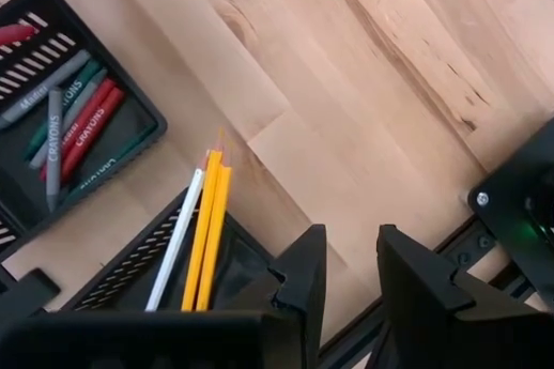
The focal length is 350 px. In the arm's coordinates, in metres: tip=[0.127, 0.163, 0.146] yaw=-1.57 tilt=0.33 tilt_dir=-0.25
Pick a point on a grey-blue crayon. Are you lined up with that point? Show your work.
Grey-blue crayon: pixel (17, 111)
Going straight down, the gripper lands at: (318, 194)
Error right in the picture ≈ -0.215 m
Error up in the picture ≈ 0.061 m
Picture right, in the arm's axes = (cos(yaw), sin(yaw)) = (cos(-1.57), sin(-1.57)) = (0.001, -1.000)
Picture up, in the arm's axes = (-sin(yaw), cos(yaw)) = (1.000, 0.001)
Move = error right * picture right + error up * picture up = -0.215 * (0.001, -1.000) + 0.061 * (1.000, 0.001) = (0.061, 0.215) m
Target = tip + move = (0.127, 0.163) + (0.061, 0.215) = (0.188, 0.378) m
Distance to move = sqrt(0.061^2 + 0.215^2) = 0.223 m
Lined up (within 0.02 m)? 0.223 >= 0.02, so no
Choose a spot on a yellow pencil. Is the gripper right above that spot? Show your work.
Yellow pencil: pixel (216, 155)
Going straight down, the gripper lands at: (318, 194)
Error right in the picture ≈ -0.063 m
Error up in the picture ≈ 0.028 m
Picture right, in the arm's axes = (cos(yaw), sin(yaw)) = (cos(-1.57), sin(-1.57)) = (0.001, -1.000)
Picture up, in the arm's axes = (-sin(yaw), cos(yaw)) = (1.000, 0.001)
Move = error right * picture right + error up * picture up = -0.063 * (0.001, -1.000) + 0.028 * (1.000, 0.001) = (0.028, 0.063) m
Target = tip + move = (0.127, 0.163) + (0.028, 0.063) = (0.155, 0.226) m
Distance to move = sqrt(0.028^2 + 0.063^2) = 0.069 m
Lined up (within 0.02 m)? 0.069 >= 0.02, so no
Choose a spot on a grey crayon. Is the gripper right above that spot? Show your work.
Grey crayon: pixel (93, 85)
Going straight down, the gripper lands at: (318, 194)
Error right in the picture ≈ -0.166 m
Error up in the picture ≈ 0.082 m
Picture right, in the arm's axes = (cos(yaw), sin(yaw)) = (cos(-1.57), sin(-1.57)) = (0.001, -1.000)
Picture up, in the arm's axes = (-sin(yaw), cos(yaw)) = (1.000, 0.001)
Move = error right * picture right + error up * picture up = -0.166 * (0.001, -1.000) + 0.082 * (1.000, 0.001) = (0.082, 0.166) m
Target = tip + move = (0.127, 0.163) + (0.082, 0.166) = (0.209, 0.329) m
Distance to move = sqrt(0.082^2 + 0.166^2) = 0.185 m
Lined up (within 0.02 m)? 0.185 >= 0.02, so no
